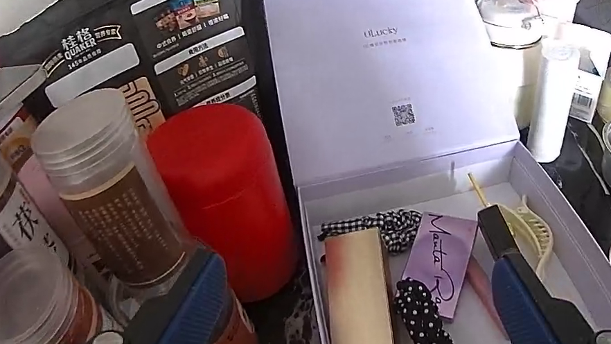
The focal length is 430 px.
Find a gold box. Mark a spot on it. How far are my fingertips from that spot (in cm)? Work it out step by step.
Where the fingertips would meet: at (353, 253), depth ≈ 13.1 cm
Gold box: at (362, 327), depth ≈ 27.6 cm
Forward = object depth − fingertip depth = 27.6 − 13.1 = 14.5 cm
Right of the fingertips ≈ 0.6 cm
Down from the fingertips ≈ 9.3 cm
Straight-line distance = √(forward² + right² + down²) = √(14.5² + 0.6² + 9.3²) = 17.2 cm
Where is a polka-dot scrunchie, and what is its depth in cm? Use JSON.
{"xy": [416, 306], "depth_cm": 29.3}
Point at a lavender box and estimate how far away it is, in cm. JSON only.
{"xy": [393, 108], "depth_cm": 39.7}
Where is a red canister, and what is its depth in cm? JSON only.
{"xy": [212, 155], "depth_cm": 27.6}
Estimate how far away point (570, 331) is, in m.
0.076
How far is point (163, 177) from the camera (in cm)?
26.4
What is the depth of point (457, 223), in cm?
35.1
